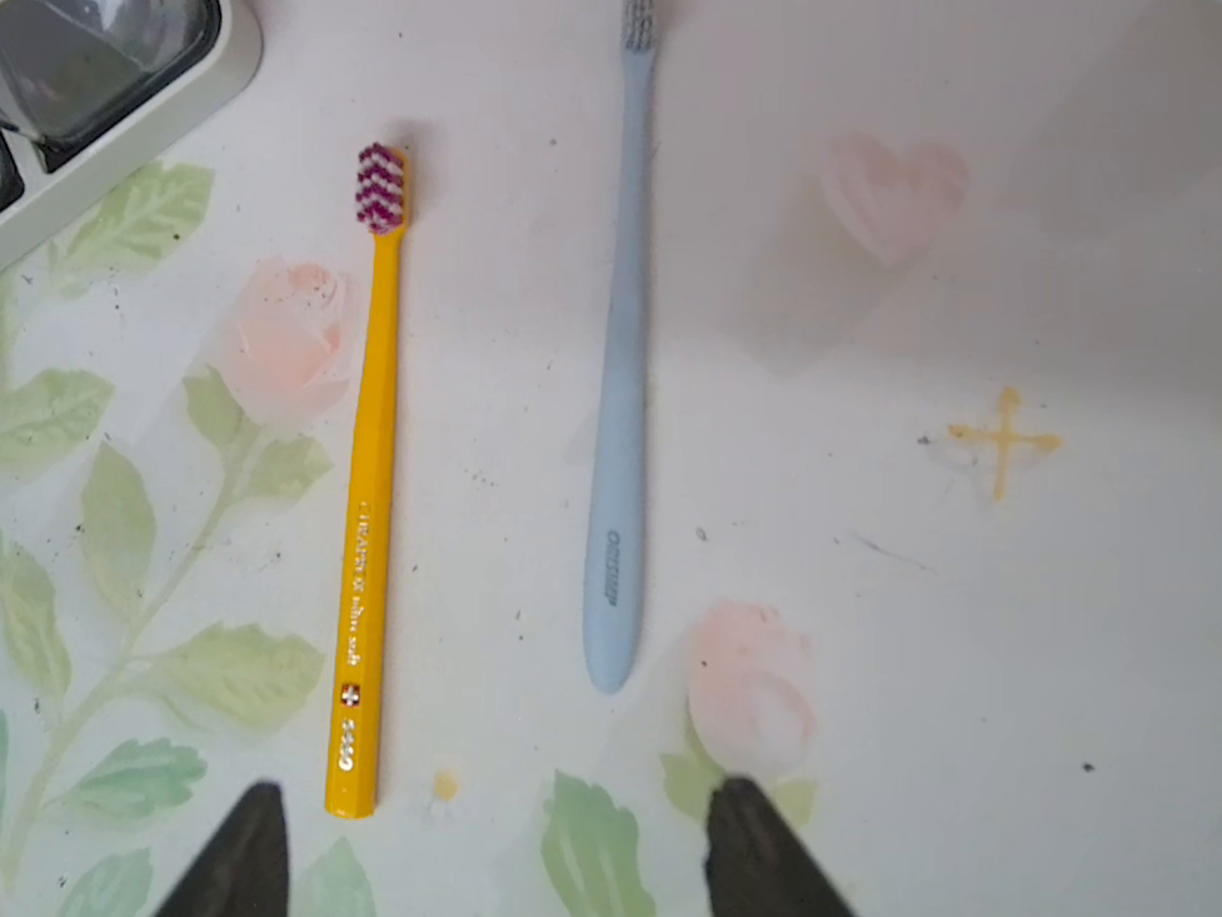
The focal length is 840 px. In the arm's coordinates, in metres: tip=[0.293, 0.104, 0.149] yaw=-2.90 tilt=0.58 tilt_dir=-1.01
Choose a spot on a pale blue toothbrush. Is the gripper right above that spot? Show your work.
Pale blue toothbrush: pixel (614, 524)
Spot straight below the gripper: (602, 579)
Gap right in the image ≈ 0.003 m
Gap up in the image ≈ 0.014 m
Image right, in the arm's axes = (cos(yaw), sin(yaw)) = (cos(-2.90), sin(-2.90)) = (-0.971, -0.239)
Image up, in the arm's axes = (-sin(yaw), cos(yaw)) = (0.239, -0.971)
Move = gap right * image right + gap up * image up = 0.003 * (-0.971, -0.239) + 0.014 * (0.239, -0.971) = (0.000, -0.014) m
Goal = tip + move = (0.293, 0.104) + (0.000, -0.014) = (0.293, 0.090) m
Length of the move = sqrt(0.000^2 + (-0.014)^2) = 0.014 m
Lined up (within 0.02 m)? 0.014 < 0.02, so yes
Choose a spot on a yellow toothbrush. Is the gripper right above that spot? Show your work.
Yellow toothbrush: pixel (382, 200)
Spot straight below the gripper: (602, 579)
Gap right in the image ≈ -0.061 m
Gap up in the image ≈ 0.098 m
Image right, in the arm's axes = (cos(yaw), sin(yaw)) = (cos(-2.90), sin(-2.90)) = (-0.971, -0.239)
Image up, in the arm's axes = (-sin(yaw), cos(yaw)) = (0.239, -0.971)
Move = gap right * image right + gap up * image up = -0.061 * (-0.971, -0.239) + 0.098 * (0.239, -0.971) = (0.083, -0.081) m
Goal = tip + move = (0.293, 0.104) + (0.083, -0.081) = (0.376, 0.023) m
Length of the move = sqrt(0.083^2 + (-0.081)^2) = 0.116 m
Lined up (within 0.02 m)? 0.116 >= 0.02, so no
